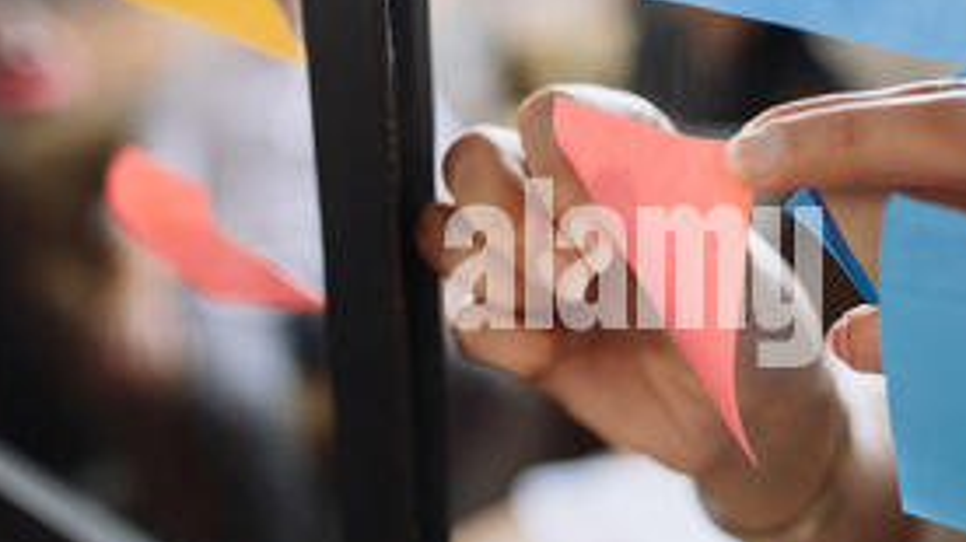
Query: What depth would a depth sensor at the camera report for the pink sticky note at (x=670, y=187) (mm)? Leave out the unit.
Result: 315
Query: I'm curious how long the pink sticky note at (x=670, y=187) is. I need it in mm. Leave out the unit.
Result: 70
